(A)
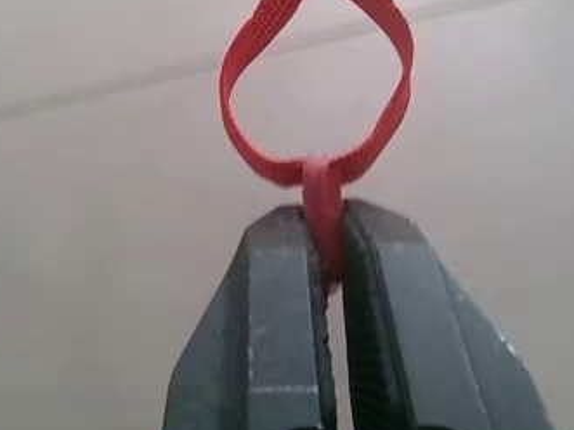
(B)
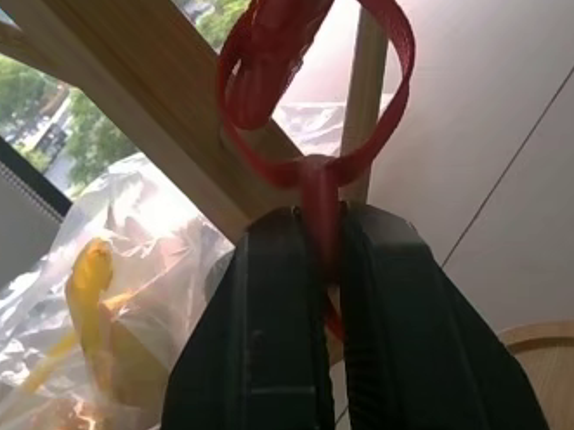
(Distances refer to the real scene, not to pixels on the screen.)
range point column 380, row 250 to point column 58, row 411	0.366 m.
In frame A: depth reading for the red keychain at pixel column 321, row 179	0.098 m.
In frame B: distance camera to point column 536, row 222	0.300 m.
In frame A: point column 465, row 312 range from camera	0.071 m.
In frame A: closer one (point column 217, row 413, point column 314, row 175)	Point column 217, row 413.
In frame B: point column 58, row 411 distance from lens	0.398 m.
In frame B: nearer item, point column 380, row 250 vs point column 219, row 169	Point column 380, row 250.
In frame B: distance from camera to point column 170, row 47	0.148 m.
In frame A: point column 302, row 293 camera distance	0.074 m.
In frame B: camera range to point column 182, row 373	0.071 m.
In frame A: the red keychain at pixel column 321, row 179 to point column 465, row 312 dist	0.033 m.
